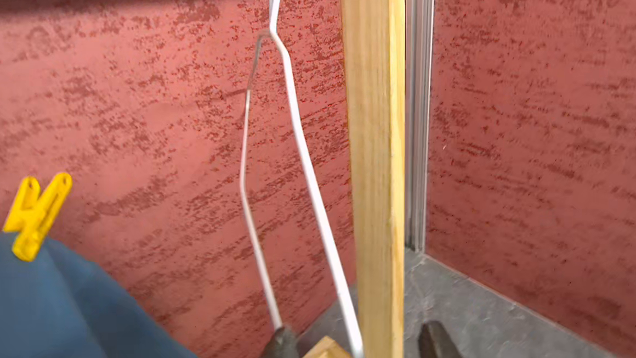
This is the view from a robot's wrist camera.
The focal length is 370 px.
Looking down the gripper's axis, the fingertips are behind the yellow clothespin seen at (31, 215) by 11.4 cm.
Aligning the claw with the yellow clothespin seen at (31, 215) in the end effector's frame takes 19.6 cm to the left and 5.3 cm down.
